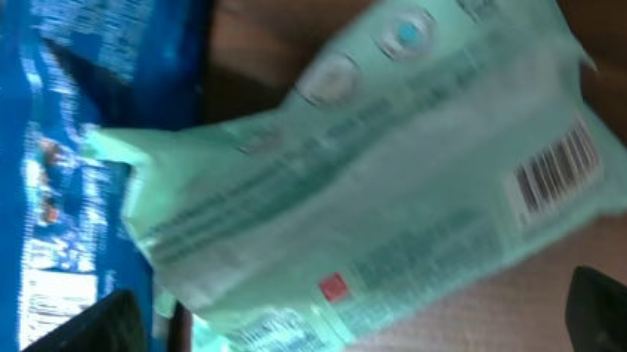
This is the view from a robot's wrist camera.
### Point (52,252) — depth?
[1] 12 centimeters
[2] 16 centimeters
1

### which of point (380,264) and point (31,349) does the camera see from farther away
[1] point (380,264)
[2] point (31,349)
1

### Camera distance of point (289,70)?
[1] 94 centimeters
[2] 13 centimeters
[3] 49 centimeters
[4] 26 centimeters
2

### Distance of point (179,348) from the lens?
[1] 29 centimeters
[2] 21 centimeters
[3] 42 centimeters
[4] 15 centimeters
4

